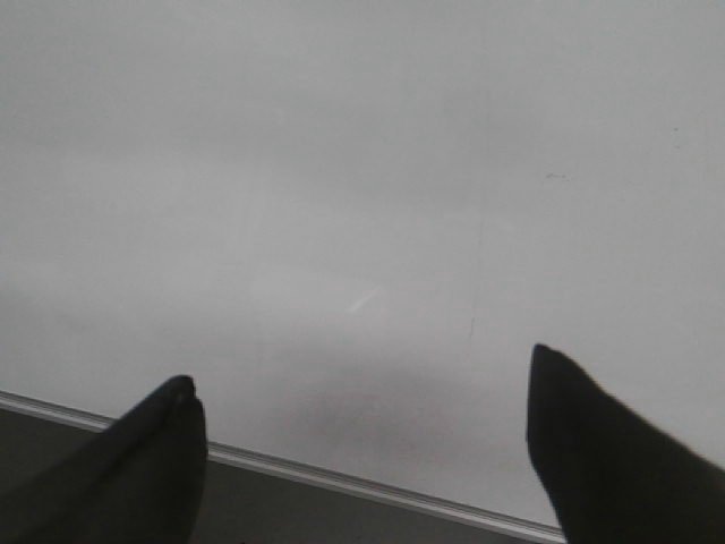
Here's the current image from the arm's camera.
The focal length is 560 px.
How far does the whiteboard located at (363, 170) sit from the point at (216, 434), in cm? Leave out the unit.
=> 23.3
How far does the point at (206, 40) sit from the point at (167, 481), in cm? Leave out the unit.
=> 22.9
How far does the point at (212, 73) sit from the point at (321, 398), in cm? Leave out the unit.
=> 21.0
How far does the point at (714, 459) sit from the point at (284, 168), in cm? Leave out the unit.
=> 30.0
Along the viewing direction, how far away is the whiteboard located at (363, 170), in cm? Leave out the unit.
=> 28.5
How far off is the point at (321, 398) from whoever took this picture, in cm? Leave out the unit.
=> 36.7
